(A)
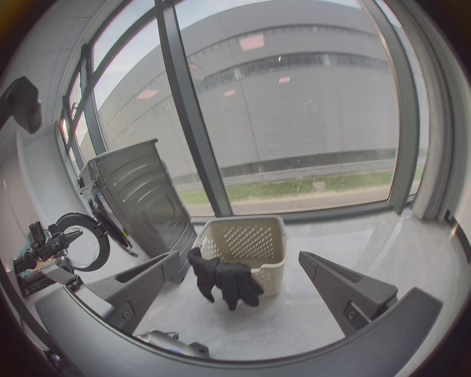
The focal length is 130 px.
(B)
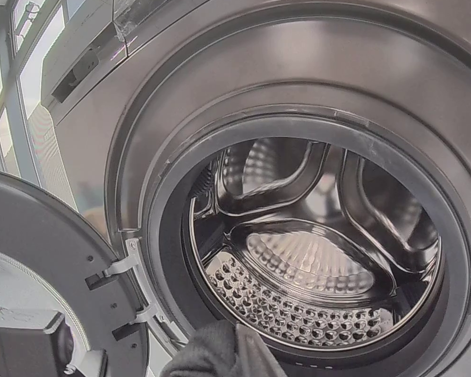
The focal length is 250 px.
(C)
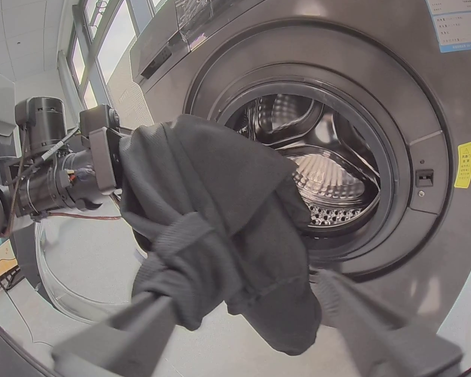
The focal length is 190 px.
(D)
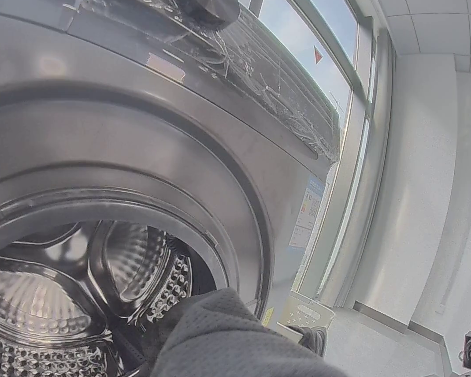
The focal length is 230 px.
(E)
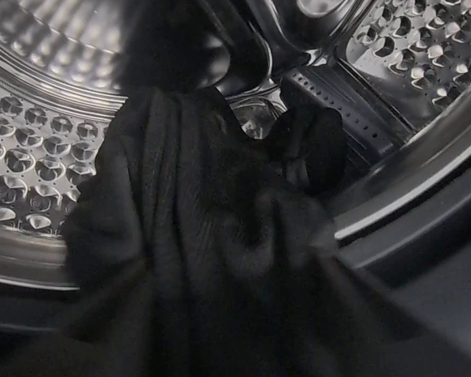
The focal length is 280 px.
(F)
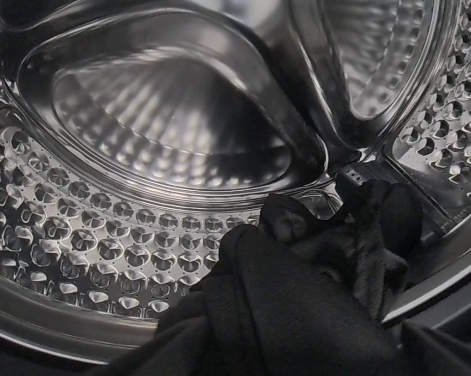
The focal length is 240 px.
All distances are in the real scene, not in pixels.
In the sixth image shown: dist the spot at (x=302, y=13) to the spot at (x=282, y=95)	86mm
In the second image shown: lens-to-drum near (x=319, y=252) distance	497mm
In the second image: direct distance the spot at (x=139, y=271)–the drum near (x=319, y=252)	364mm
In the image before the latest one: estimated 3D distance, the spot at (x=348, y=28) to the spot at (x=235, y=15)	141mm
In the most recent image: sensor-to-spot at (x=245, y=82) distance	240mm
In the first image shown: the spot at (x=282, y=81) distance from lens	559mm
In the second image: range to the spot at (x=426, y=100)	125mm
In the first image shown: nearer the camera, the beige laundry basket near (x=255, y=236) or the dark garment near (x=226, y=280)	the dark garment
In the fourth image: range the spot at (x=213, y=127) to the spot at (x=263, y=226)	136mm
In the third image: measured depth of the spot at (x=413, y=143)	163mm
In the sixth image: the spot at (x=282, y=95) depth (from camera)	247mm
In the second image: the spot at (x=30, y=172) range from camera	1968mm
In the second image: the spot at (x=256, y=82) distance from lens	174mm
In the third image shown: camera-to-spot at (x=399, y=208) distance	207mm
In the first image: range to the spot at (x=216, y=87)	657mm
